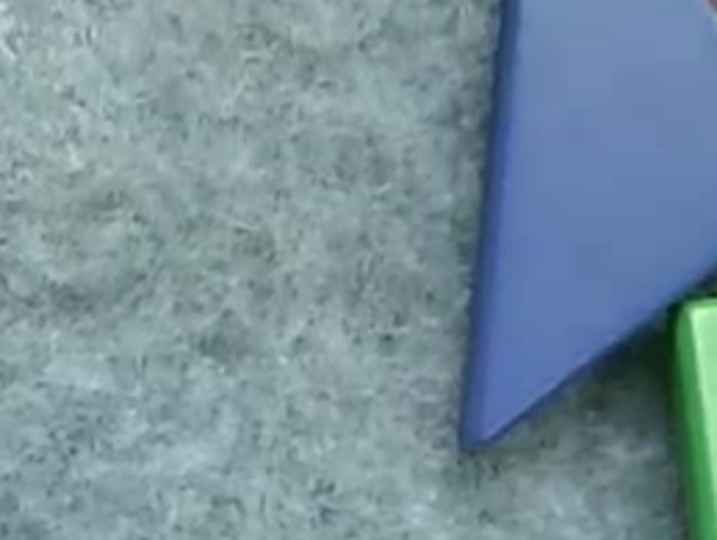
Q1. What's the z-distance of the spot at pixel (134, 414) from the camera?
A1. It's 13.2 cm away.

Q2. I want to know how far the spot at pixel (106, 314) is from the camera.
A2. Roughly 13.3 cm from the viewpoint.

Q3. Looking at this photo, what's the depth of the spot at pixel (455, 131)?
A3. About 14.0 cm from the camera.

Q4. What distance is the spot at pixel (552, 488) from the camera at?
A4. Maybe 13.3 cm.

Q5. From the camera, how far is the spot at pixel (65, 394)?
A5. Approximately 13.2 cm.

